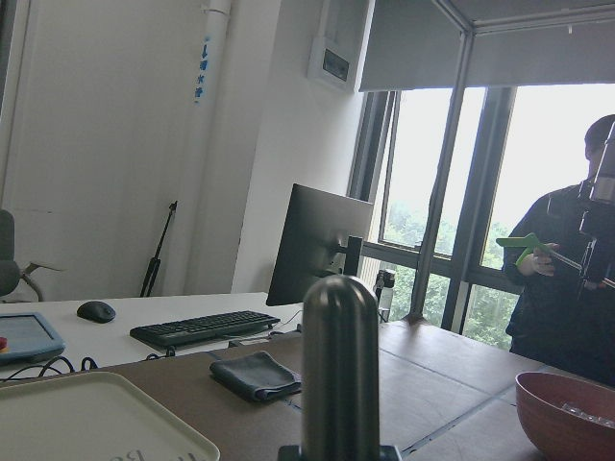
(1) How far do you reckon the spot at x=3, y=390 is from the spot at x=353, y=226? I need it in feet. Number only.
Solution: 3.5
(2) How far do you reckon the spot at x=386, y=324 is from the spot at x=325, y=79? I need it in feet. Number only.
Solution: 6.3
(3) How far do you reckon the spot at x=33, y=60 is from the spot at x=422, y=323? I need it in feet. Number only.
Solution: 7.3
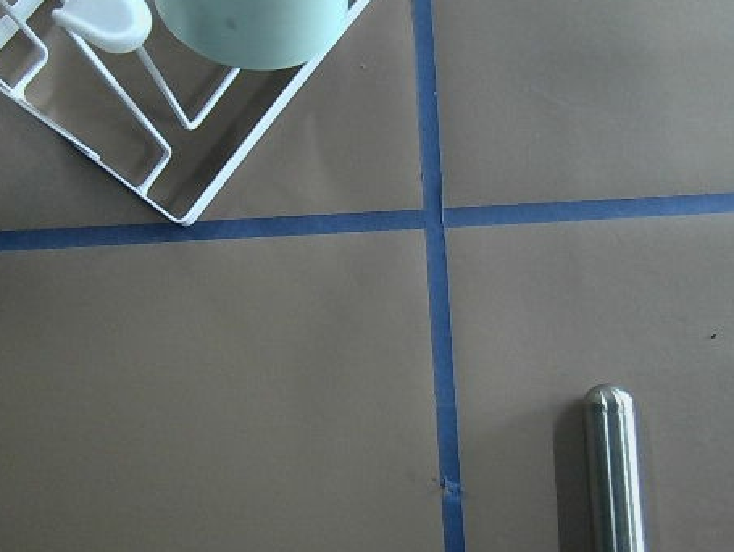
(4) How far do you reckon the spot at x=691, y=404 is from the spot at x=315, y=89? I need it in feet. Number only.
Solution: 0.8
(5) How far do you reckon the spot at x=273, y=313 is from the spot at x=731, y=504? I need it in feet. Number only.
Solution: 0.8
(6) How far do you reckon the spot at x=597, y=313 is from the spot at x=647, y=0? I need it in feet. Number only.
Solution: 0.5
